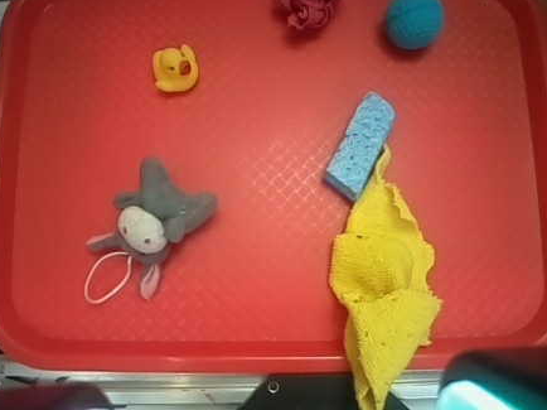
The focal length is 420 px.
Prompt: camera to the grey plush mouse near (x=150, y=221) distance pls
Roughly is fine.
Response: 11 inches

Prompt: does point (x=48, y=231) sit further than 29 inches away from the lens
Return a boolean.
Response: false

Prompt: Guess how far the yellow duck near (x=177, y=67) is from the lens. Roughly is fine.
Response: 12 inches

Prompt: Report the depth value at the red tray near (x=256, y=300). Roughly is fine.
Response: 12 inches

